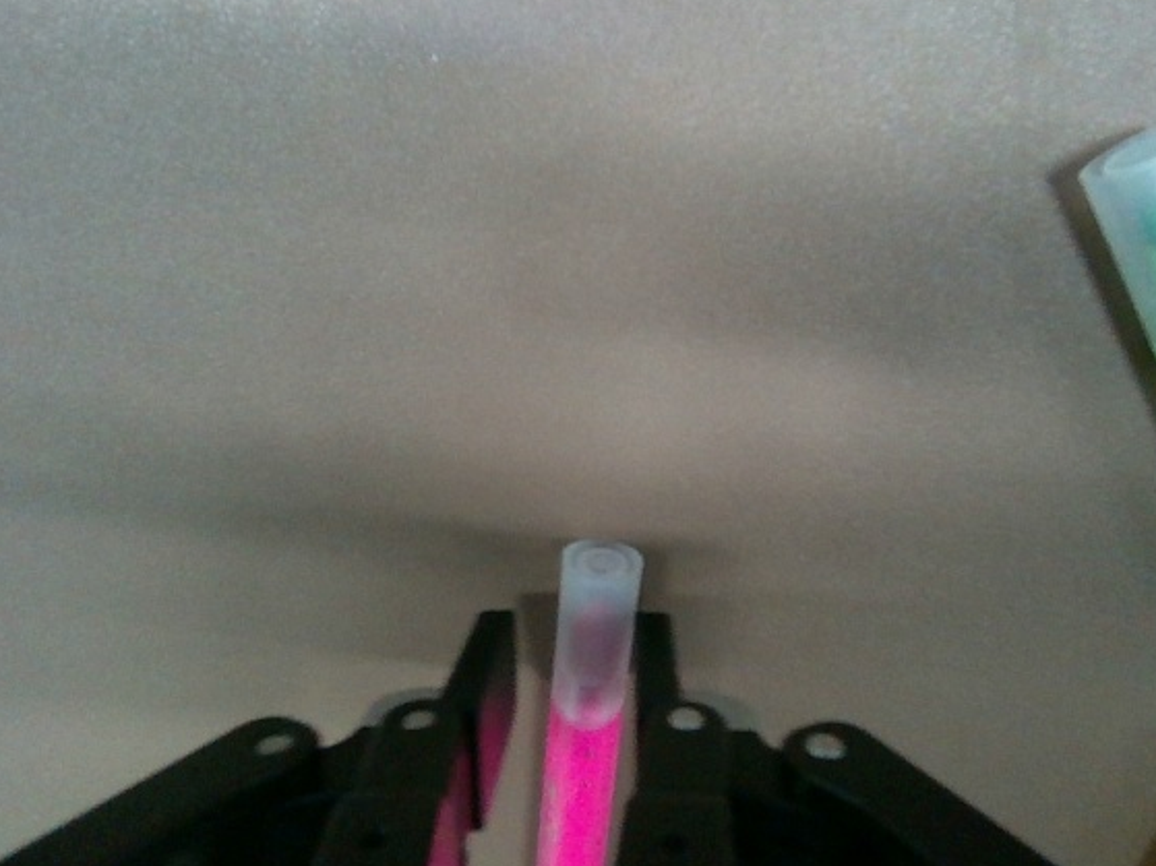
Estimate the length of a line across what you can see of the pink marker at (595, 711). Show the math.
Physical size ≈ 1.4 cm
Edge pixels: (551, 708), (621, 714)
Size in the image = √((621 - 551)² + (714 - 708)²) = 70 px
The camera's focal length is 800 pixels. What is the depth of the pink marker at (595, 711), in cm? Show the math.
Distance = focal length · physical size / size in the image = 800 · 1.4 / 70 = 16.0 cm
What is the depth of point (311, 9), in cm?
12.6
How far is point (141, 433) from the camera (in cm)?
15.4
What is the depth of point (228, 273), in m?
0.142
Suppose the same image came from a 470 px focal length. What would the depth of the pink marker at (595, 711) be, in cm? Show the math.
Distance = focal length · physical size / size in the image = 470 · 1.4 / 70 = 9.4 cm
